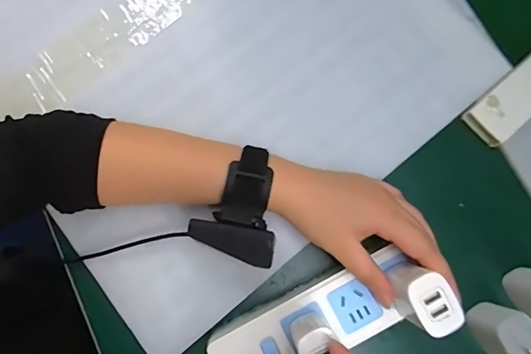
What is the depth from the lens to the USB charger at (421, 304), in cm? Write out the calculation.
Edge pixels: (401, 264), (445, 337)
Physical size across the view ~ 6.2 cm
Size in the image = sqrt((445 - 401)**2 + (337 - 264)**2) = 85 px
Focal length ~ 420 px
Depth = focal length * physical size / size in the image = 420 * 6.2 / 85 = 30.6 cm
